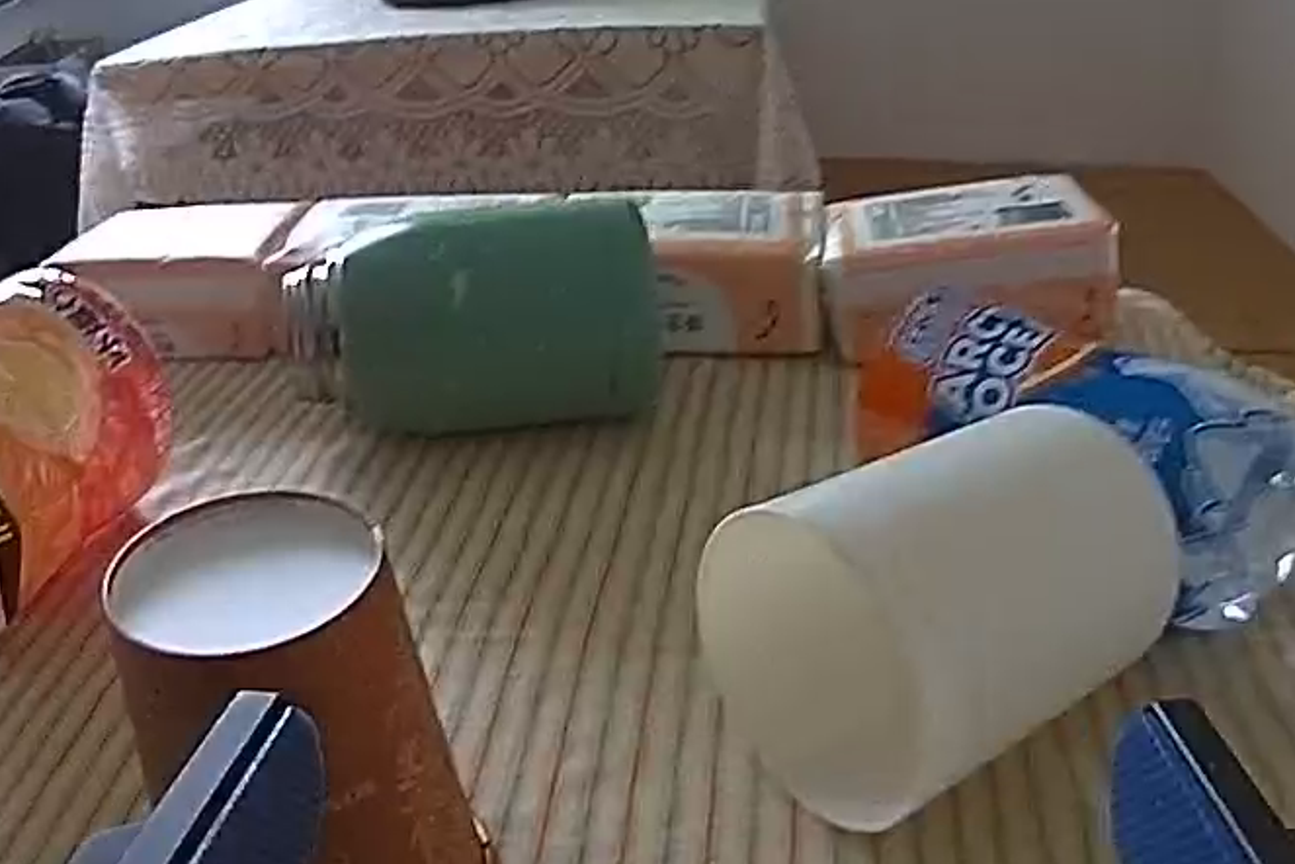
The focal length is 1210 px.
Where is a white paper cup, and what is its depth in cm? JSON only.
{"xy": [926, 604], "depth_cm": 22.3}
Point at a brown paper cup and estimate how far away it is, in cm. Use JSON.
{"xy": [266, 587], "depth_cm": 19.6}
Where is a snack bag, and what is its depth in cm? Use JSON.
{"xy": [1231, 454], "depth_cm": 27.4}
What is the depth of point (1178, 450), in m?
0.279
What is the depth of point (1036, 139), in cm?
179.0
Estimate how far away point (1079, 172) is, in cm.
173.7
